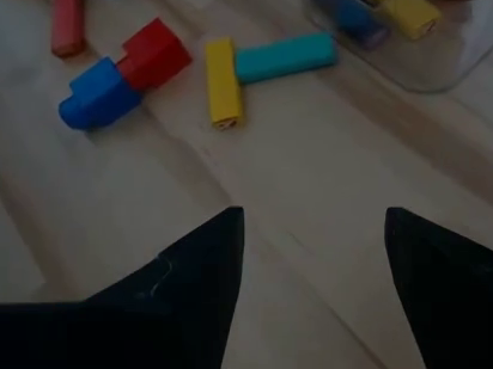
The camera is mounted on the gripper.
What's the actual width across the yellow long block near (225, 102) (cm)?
Just about 2.3 centimeters.

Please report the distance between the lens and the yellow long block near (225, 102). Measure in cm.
Depth: 29.0 centimeters.

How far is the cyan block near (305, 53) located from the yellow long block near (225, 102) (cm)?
Best guess: 7.1 centimeters.

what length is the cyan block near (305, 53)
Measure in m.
around 0.077 meters

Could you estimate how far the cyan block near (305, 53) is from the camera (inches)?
It's roughly 11.6 inches from the lens.

